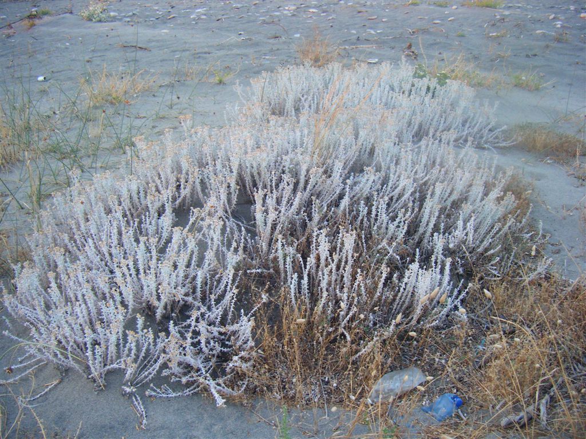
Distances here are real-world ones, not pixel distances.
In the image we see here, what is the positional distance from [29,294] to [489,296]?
101 inches

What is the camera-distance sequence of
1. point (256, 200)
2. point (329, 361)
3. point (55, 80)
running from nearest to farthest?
1. point (329, 361)
2. point (256, 200)
3. point (55, 80)

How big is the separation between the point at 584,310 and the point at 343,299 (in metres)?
1.31

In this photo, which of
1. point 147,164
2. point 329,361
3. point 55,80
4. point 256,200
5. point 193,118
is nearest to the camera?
point 329,361

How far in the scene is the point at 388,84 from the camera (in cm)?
550

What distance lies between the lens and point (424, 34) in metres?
8.89

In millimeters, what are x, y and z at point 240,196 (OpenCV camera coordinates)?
(-414, -179, 3236)

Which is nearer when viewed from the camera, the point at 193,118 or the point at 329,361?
the point at 329,361

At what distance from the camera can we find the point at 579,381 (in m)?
1.97

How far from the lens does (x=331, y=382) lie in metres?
2.06

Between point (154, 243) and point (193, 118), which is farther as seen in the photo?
point (193, 118)

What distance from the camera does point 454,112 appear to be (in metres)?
4.77

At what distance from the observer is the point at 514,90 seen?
6477 millimetres

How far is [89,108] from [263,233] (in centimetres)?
329

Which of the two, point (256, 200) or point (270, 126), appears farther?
point (270, 126)

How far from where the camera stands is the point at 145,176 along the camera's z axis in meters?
3.18

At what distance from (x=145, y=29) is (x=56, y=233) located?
25.6ft

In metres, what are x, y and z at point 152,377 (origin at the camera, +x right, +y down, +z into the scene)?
(-0.70, 0.79, 2.05)

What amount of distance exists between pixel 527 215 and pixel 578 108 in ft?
12.8

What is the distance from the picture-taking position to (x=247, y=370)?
202cm

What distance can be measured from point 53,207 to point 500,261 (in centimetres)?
311

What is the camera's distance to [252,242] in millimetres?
2695

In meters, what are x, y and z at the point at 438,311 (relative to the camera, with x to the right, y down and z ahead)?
(0.83, 0.53, 2.34)
